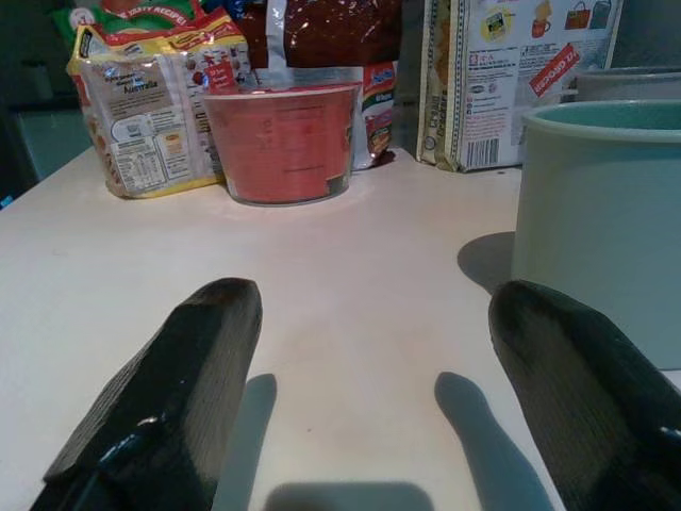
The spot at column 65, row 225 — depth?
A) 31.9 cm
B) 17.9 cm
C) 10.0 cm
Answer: A)
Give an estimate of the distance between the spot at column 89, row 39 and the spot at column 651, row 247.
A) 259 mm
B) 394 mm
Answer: B)
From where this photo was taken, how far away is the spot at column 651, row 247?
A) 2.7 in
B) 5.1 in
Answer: B)
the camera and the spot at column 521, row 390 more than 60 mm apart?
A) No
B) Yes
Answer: B)
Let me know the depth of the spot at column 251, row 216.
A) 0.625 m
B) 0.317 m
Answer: B)
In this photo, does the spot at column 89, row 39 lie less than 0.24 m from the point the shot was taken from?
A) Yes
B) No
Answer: B)
